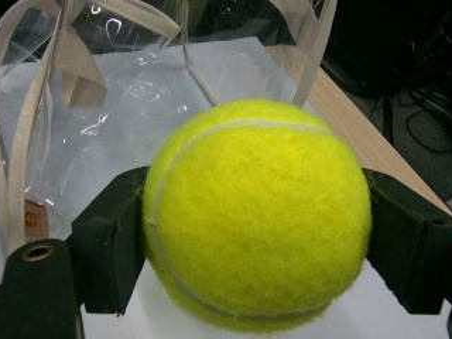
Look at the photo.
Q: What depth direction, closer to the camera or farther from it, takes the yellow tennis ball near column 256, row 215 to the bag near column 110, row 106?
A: Farther
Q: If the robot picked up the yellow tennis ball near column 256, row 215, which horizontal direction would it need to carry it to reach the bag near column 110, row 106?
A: Left
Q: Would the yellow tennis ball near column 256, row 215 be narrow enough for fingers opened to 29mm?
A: No
